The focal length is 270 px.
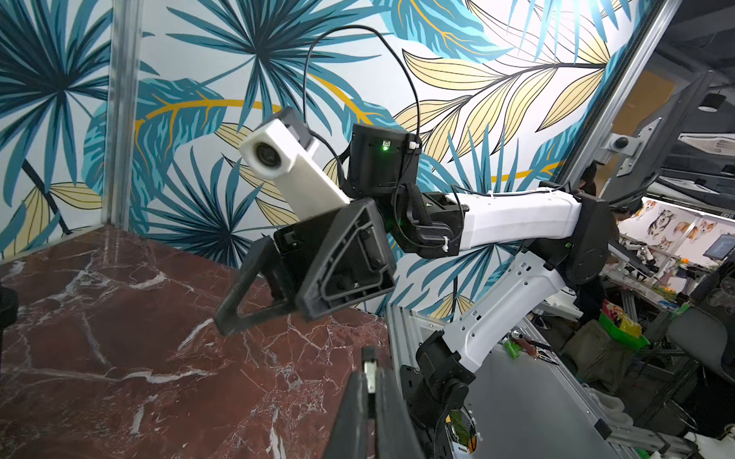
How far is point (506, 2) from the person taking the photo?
55.9 cm

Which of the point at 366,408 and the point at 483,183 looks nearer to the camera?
the point at 366,408

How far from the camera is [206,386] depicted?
1.354ft

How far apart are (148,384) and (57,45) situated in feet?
1.827

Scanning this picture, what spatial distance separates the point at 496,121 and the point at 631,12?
0.335 metres

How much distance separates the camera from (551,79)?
610 millimetres

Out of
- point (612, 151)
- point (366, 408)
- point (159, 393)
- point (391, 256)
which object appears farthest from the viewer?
point (612, 151)

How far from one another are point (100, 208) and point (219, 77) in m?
0.411

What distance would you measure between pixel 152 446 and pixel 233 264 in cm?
46.0

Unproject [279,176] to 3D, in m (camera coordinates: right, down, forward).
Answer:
(-0.069, -0.039, 0.215)

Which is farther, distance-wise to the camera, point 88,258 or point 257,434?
point 88,258

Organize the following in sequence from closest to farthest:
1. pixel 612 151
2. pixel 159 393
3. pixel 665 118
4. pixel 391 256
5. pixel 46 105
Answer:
pixel 391 256 < pixel 159 393 < pixel 46 105 < pixel 665 118 < pixel 612 151

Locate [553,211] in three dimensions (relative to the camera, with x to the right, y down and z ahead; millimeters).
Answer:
(246, -22, 356)

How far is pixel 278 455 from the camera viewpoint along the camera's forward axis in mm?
370

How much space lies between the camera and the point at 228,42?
581 mm

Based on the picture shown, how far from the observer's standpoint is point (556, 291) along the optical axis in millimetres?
403

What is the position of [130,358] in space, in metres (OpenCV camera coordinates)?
(-0.350, 0.178, 0.408)

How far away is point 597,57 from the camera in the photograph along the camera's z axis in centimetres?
59.9

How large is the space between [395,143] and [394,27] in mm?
443

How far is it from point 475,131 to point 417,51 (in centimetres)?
21.5

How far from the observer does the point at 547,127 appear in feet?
2.116

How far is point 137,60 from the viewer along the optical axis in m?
0.590

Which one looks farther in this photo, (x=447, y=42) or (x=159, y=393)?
(x=447, y=42)
